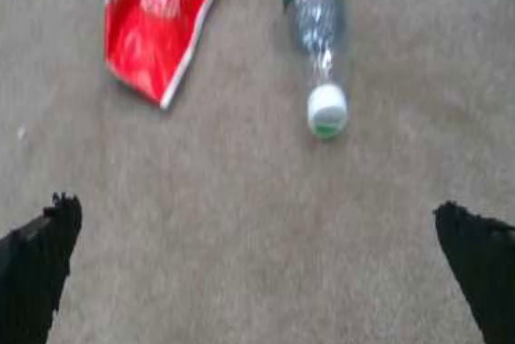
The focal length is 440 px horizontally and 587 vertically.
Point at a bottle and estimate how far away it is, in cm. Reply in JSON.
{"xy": [314, 2], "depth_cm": 38.5}
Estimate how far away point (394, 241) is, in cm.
33.3
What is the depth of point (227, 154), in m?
0.390
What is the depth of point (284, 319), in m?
0.314
